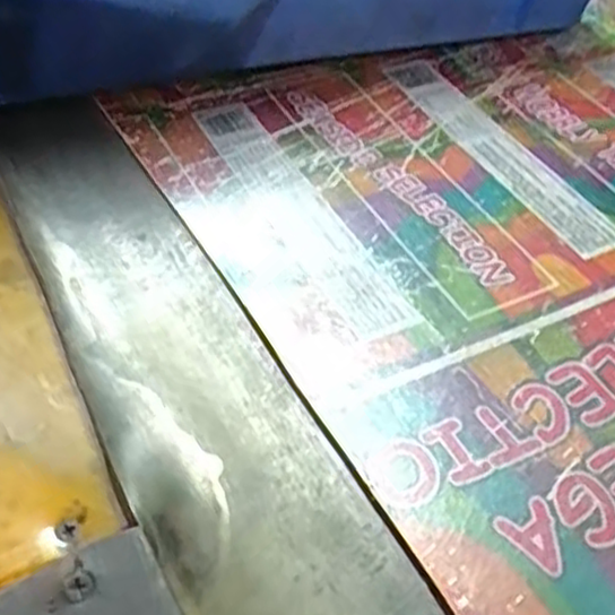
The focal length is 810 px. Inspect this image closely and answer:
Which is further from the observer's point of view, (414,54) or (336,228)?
(414,54)

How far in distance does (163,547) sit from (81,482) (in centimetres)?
3.3

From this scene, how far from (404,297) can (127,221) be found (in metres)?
0.117

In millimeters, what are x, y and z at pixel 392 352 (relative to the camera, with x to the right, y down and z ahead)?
(31, 16, 306)

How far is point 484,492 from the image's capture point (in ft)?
0.900

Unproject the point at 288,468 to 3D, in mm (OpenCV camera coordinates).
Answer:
(-6, 52, 269)

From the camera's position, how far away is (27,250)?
0.308 metres

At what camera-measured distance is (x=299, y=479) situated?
26.7cm

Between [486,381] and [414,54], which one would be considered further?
[414,54]

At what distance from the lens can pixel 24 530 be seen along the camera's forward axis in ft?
0.782

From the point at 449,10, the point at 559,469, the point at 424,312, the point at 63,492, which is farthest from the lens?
the point at 449,10

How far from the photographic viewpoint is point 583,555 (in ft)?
0.871

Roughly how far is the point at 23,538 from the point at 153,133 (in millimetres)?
198

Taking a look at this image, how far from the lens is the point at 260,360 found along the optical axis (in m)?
0.295

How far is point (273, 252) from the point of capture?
0.329 meters

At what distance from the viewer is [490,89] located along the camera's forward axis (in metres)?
0.435

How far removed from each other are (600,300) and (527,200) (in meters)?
0.060

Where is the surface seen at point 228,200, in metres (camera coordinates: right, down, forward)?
(-0.034, -0.046, 0.348)

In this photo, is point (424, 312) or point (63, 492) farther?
point (424, 312)

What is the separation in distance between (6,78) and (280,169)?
0.131 meters

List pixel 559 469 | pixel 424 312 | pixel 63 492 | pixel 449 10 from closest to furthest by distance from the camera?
pixel 63 492, pixel 559 469, pixel 424 312, pixel 449 10

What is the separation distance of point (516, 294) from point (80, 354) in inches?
6.85

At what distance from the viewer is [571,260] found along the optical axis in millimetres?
354
